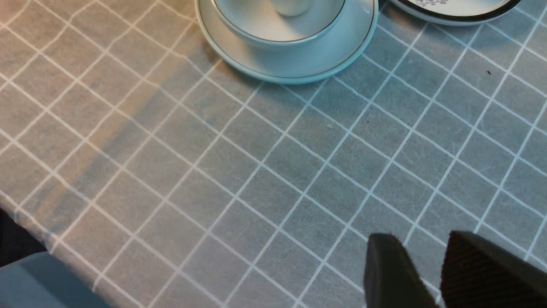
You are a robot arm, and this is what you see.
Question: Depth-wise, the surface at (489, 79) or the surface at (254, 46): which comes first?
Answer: The surface at (254, 46).

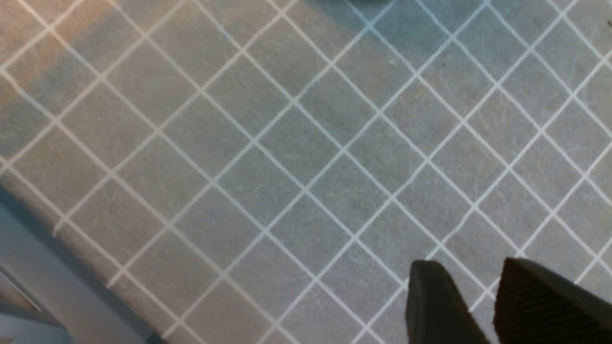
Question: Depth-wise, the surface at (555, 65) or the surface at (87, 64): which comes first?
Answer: The surface at (87, 64).

